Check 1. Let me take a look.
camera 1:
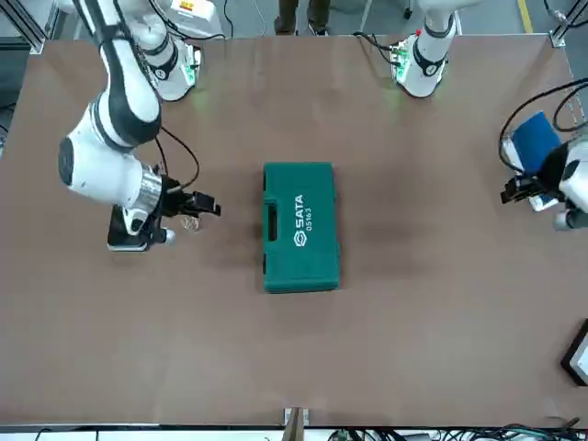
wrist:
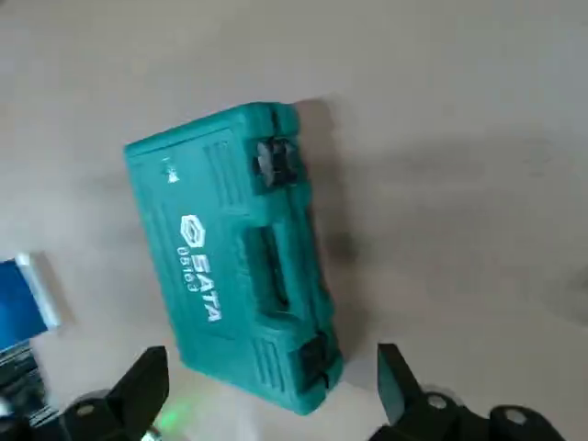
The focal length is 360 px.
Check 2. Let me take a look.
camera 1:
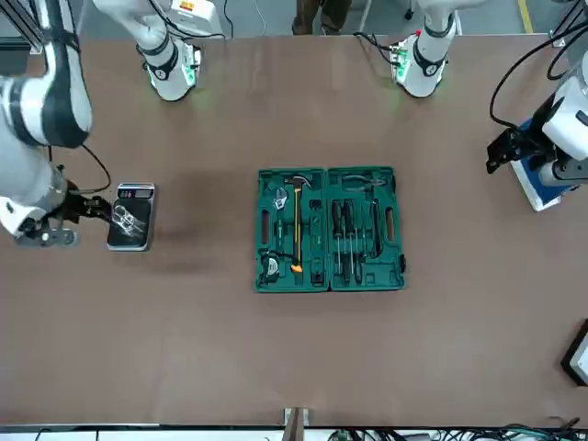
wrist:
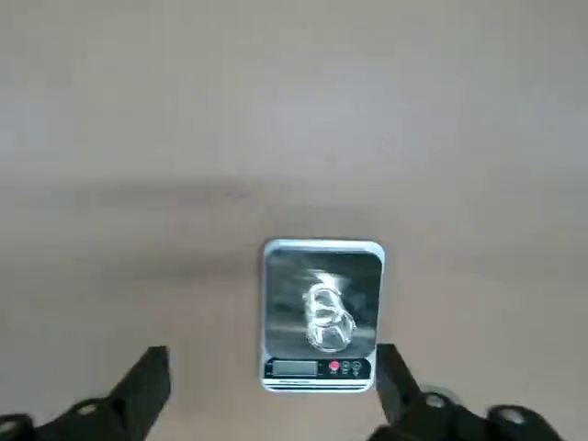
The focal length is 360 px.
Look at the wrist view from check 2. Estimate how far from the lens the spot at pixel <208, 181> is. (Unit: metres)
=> About 0.423 m
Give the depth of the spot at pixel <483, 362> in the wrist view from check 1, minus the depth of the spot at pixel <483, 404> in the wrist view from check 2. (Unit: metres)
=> -0.143 m
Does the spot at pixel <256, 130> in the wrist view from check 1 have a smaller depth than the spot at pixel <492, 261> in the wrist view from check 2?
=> Yep
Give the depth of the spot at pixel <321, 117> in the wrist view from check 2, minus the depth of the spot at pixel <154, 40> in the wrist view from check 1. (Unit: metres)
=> -0.077 m
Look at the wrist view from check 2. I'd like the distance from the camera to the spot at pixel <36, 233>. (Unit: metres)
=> About 0.422 m
